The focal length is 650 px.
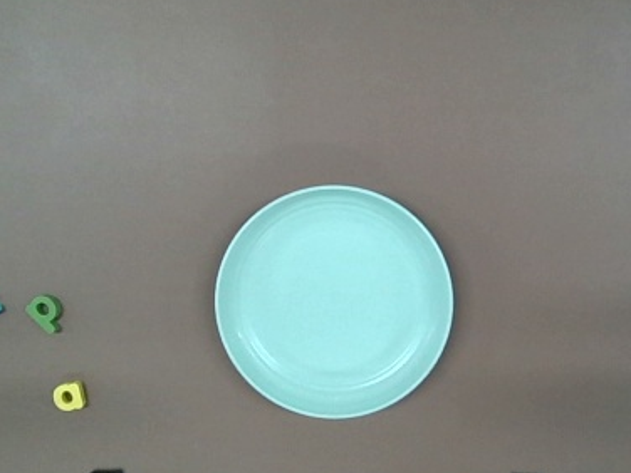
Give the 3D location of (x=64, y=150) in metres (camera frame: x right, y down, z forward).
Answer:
(-0.214, -0.074, 0.576)

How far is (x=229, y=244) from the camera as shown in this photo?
570 millimetres

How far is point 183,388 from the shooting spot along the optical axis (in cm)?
58.9

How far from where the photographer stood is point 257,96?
55.4 centimetres

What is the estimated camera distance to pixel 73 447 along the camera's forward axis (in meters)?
0.606

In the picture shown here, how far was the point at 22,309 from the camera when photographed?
23.46 inches

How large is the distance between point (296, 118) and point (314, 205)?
0.248ft

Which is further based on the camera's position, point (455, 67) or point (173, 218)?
point (173, 218)

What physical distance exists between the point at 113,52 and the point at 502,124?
333 millimetres

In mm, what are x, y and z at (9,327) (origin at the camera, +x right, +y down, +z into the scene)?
(-273, 82, 599)

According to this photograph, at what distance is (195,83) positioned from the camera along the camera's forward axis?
1.831 feet

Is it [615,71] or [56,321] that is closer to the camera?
[615,71]

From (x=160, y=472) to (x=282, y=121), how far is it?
0.336 metres

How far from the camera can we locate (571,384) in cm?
55.3

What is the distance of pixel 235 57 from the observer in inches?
21.75

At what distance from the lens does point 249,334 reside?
1.862ft

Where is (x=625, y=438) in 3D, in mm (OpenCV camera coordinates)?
(276, 180, 553)

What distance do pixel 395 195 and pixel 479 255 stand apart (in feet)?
0.292

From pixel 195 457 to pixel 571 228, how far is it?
1.284ft

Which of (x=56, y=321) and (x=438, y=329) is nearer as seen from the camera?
(x=438, y=329)

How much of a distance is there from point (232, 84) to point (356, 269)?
18.7cm
